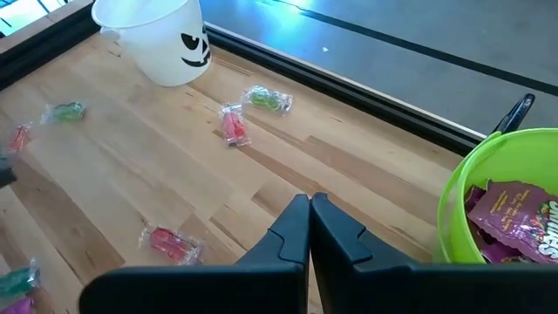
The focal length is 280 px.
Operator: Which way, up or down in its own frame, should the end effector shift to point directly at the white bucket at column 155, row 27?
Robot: In gripper coordinates, pointing straight at the white bucket at column 155, row 27 requires the gripper to move up.
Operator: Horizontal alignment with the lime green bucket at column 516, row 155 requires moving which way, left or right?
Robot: I'm going with right.
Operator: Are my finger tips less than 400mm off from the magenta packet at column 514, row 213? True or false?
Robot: true
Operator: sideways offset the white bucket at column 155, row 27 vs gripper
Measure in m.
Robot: 0.175m to the left or so.
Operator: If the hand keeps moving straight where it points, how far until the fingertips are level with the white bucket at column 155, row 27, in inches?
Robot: Looks like 11.7in.
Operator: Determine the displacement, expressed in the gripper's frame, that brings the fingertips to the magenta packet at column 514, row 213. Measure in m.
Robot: It's 0.161m to the right, 0.057m down and 0.086m forward in the gripper's frame.
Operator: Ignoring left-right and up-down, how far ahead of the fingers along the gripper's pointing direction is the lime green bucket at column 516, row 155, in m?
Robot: That'd be 0.105m.
